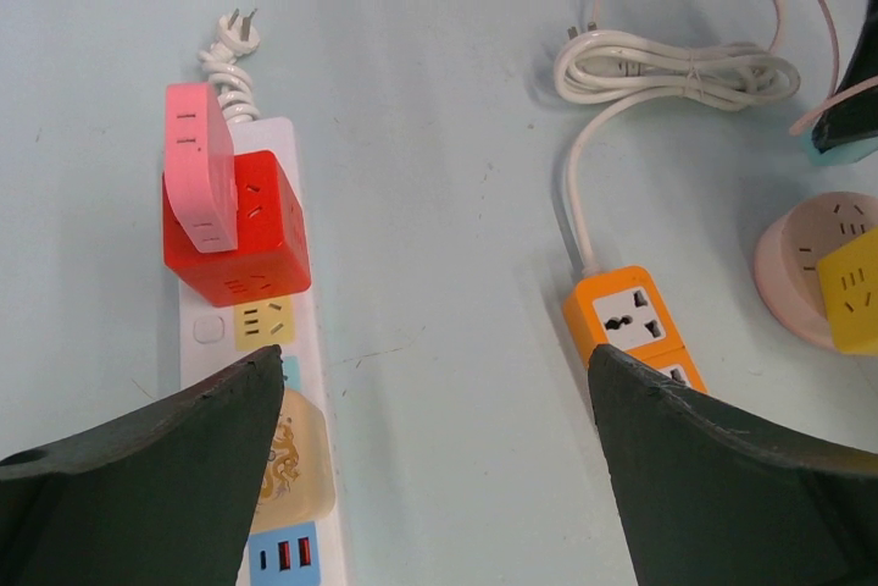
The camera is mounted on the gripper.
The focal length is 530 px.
Prompt: From the pink plug located at [198, 139] to the red cube adapter located at [262, 271]: what is the 3D move in camera-relative left/right, up/down and forward/back? Use cm. No need to be exact.
Response: 0 centimetres to the right, then 5 centimetres down, then 6 centimetres forward.

Prompt: Determine whether the red cube adapter is down or up from the white power strip in the image.
Response: Down.

Prompt: If the camera stays put, does the white power strip need to go right or left to end up horizontally centred?
Response: Right.

